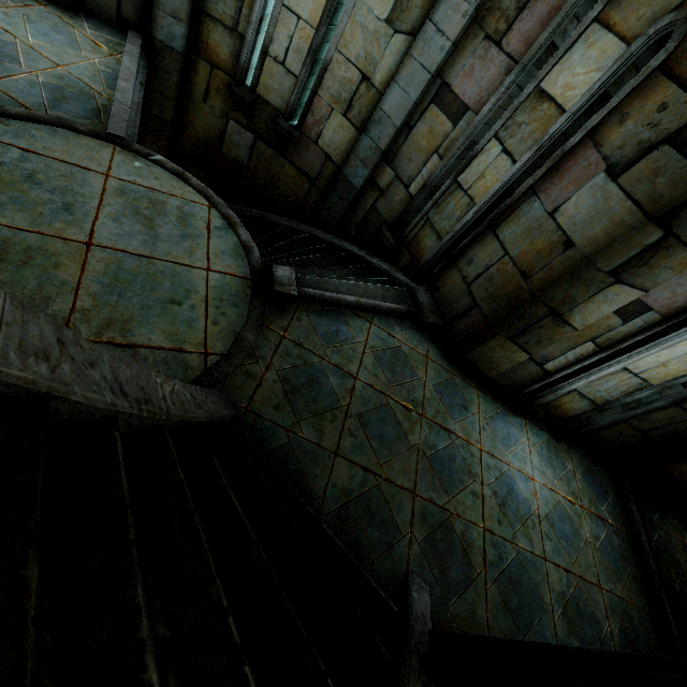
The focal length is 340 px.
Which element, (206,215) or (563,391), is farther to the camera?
(563,391)

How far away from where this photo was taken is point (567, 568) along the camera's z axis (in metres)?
4.00

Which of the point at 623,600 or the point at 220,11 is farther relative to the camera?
the point at 220,11

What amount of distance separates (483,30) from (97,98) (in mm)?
4700

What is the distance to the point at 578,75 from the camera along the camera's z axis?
360 cm

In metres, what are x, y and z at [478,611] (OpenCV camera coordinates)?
(1.24, 2.46, 3.15)

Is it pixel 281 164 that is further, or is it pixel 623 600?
pixel 281 164

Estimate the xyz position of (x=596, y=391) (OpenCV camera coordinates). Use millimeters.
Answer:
(3375, 638, 4586)

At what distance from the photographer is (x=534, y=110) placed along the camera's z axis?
13.0ft

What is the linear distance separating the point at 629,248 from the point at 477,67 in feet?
9.64

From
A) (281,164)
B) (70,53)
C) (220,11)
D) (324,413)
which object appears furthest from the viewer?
(281,164)

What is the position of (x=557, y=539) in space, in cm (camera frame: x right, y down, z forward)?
(260, 238, 417)

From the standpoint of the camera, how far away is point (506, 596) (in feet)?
11.1

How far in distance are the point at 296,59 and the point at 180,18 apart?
169 centimetres

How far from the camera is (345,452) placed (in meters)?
3.31

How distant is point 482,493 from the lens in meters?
3.94

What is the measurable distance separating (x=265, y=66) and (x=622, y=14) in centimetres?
463

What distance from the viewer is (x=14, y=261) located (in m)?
2.70

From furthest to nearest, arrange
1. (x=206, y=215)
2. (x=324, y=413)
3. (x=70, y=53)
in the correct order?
(x=70, y=53) → (x=206, y=215) → (x=324, y=413)

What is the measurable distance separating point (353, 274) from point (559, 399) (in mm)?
3541

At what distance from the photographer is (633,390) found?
174 inches

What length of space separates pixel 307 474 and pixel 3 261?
2949 millimetres

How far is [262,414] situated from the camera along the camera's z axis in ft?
10.1
